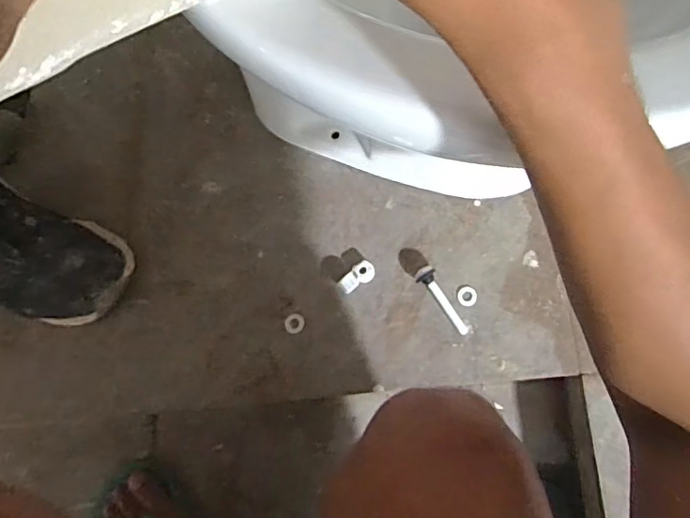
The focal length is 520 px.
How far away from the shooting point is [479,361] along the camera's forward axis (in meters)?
0.568

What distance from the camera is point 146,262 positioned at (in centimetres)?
64.3

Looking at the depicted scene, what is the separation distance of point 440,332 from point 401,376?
6.2 cm

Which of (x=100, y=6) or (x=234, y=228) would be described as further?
(x=234, y=228)

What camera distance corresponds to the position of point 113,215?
66.2 centimetres

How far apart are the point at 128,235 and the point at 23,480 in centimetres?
29.9

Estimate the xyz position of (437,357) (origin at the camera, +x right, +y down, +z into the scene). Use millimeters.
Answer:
(102, 103, 573)

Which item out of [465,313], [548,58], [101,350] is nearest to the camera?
[548,58]

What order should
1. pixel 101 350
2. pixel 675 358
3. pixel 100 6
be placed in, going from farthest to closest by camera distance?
1. pixel 101 350
2. pixel 100 6
3. pixel 675 358

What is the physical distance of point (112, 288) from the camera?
2.003 feet

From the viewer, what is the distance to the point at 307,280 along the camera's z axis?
1.997ft

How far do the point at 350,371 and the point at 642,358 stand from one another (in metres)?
0.395

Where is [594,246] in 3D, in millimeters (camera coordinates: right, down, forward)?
(91, -4, 181)

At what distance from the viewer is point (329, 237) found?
2.016 ft

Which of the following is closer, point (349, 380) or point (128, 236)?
point (349, 380)

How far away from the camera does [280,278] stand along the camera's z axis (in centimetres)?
61.8

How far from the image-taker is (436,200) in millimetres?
600

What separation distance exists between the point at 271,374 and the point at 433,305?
0.191m

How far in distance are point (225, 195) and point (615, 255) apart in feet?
1.724

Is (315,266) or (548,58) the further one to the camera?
(315,266)

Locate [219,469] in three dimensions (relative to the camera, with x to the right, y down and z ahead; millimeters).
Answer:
(-139, 240, 684)

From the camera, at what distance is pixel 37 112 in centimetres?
68.6

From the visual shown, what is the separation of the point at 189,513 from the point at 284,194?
37.5 cm
